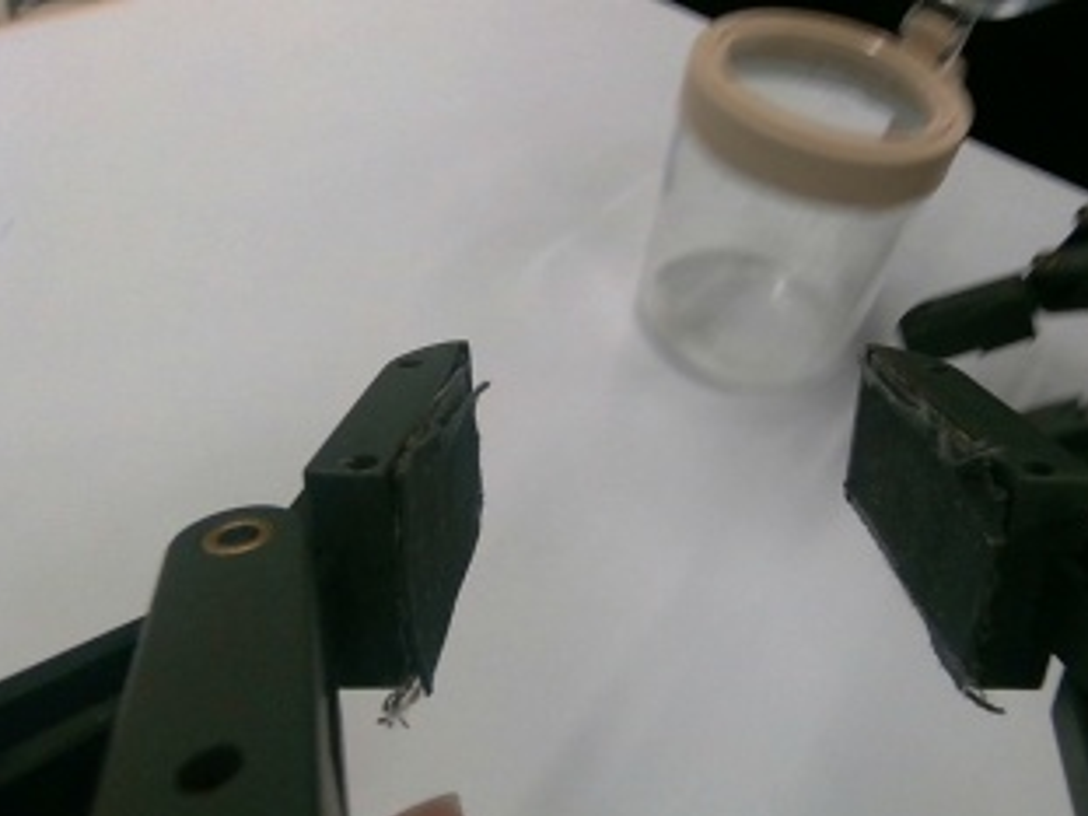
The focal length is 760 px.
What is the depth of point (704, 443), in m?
0.242
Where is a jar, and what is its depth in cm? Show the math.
Position in the image: (869, 96)
Opposite edges: (667, 176), (899, 227)
Apparent size = sqrt((899 - 667)^2 + (227 - 176)^2) = 238 px
Actual size ≈ 6.8 cm
Distance = focal length * actual size / apparent size = 760 * 6.8 / 238 = 21.7 cm
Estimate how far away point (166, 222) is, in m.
0.272
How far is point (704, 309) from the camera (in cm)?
24.1
